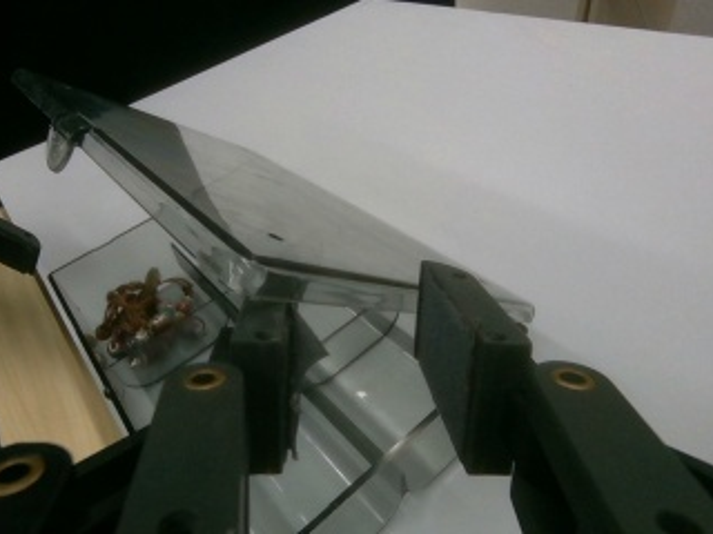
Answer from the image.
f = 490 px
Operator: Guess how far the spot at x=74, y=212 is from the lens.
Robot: ~34.8 centimetres.
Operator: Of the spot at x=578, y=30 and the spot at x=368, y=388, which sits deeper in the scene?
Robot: The spot at x=578, y=30.
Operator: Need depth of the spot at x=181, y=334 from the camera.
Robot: ~22.4 centimetres.
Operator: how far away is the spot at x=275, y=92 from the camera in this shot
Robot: ~45.3 centimetres.
